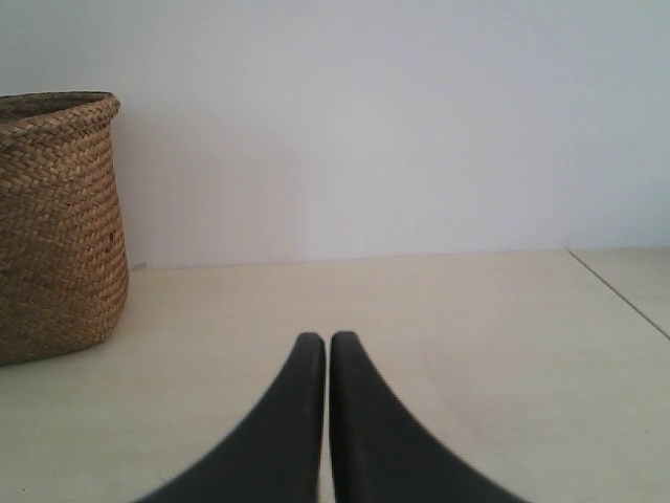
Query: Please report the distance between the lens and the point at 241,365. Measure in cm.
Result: Around 50.5 centimetres.
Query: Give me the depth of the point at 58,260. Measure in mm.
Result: Depth: 482 millimetres.
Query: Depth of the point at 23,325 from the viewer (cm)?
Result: About 49.0 centimetres.
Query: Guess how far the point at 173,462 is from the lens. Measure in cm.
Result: That's 39.6 centimetres.
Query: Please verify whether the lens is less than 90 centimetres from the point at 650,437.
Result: Yes
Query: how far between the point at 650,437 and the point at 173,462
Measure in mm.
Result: Around 367 millimetres, point to point.
